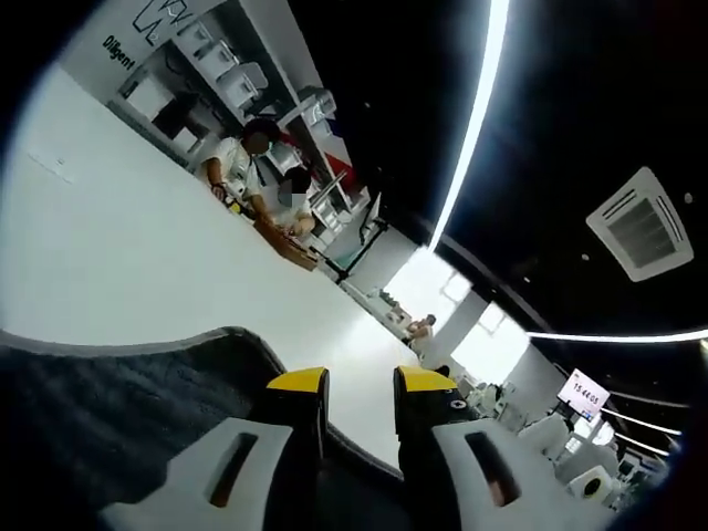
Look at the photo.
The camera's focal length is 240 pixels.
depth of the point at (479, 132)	1.64 m.
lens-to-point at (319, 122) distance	2.39 m.
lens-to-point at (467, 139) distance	1.82 m.
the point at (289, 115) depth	1.93 m.
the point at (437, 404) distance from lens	0.07 m.
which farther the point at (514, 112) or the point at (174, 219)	The point at (514, 112).
